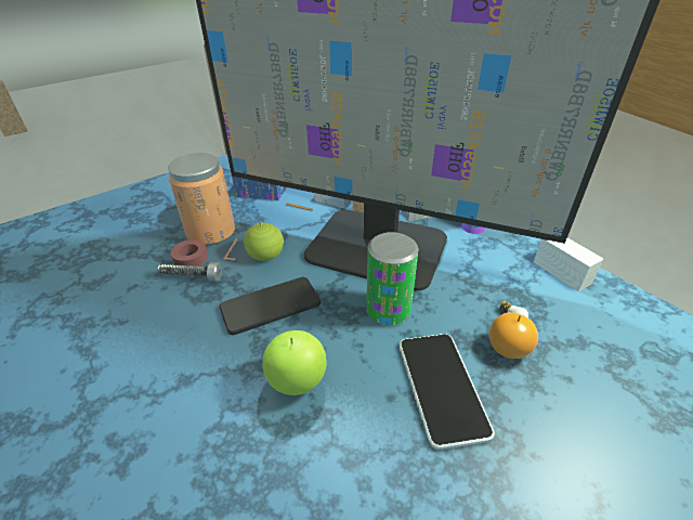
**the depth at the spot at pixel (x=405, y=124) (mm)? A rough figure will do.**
591

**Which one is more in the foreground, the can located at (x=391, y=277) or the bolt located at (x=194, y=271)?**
can

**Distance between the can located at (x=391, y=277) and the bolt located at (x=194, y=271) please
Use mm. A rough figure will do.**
327

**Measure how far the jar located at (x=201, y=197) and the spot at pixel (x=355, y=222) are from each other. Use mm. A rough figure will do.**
274

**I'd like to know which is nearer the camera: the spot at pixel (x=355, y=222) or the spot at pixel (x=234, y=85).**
spot at pixel (x=234, y=85)

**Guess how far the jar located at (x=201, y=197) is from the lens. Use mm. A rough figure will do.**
699

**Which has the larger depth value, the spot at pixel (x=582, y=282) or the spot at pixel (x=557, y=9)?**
spot at pixel (x=582, y=282)

